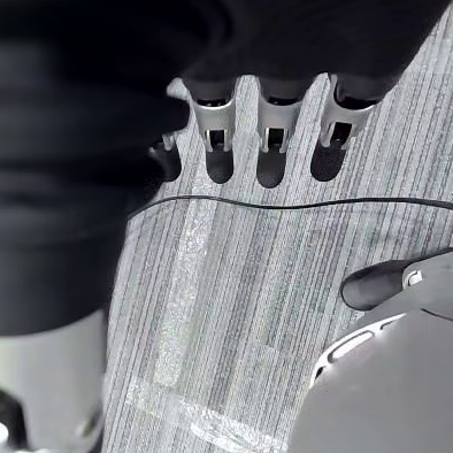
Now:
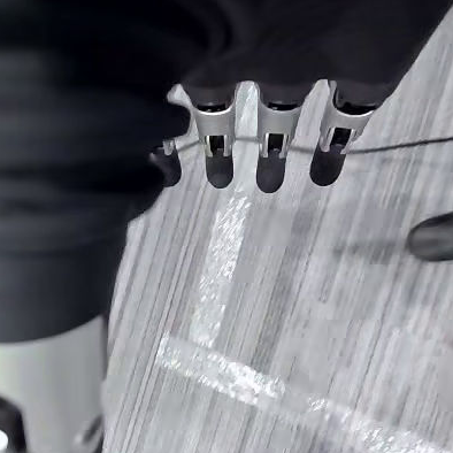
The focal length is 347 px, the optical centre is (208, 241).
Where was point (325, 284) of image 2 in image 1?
[270, 330]
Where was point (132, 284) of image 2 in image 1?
hidden
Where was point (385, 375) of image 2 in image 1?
hidden
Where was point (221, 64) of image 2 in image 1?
on the gripper
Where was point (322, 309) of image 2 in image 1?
[269, 353]
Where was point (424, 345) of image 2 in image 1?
hidden
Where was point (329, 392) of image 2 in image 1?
[276, 432]
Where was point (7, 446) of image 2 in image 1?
on the gripper
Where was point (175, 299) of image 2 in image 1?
[140, 344]
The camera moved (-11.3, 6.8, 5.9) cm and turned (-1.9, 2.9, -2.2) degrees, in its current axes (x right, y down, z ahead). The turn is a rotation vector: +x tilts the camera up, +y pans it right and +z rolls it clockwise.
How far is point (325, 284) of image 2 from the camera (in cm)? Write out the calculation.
Match in image 1: (270, 330)
Lens distortion: small
With the camera's turn undone = (270, 330) rotated by (1.9, -2.9, 2.2) degrees = (248, 319)
Disparity in x = 248 - 325 = -77 px
Pixels from centre = 248 - 208 = 40 px
Depth = (focal length * move right - pixels from centre * move ahead) / disparity = (347 * (-11.3) - 40 * 5.9) / (-77) = (-3921.1 - 236) / (-77) = -4157.1 / (-77) = 54.0 cm
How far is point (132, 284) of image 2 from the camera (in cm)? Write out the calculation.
Match in image 1: hidden, so can't triangulate
Depth by eye: about 62.7 cm
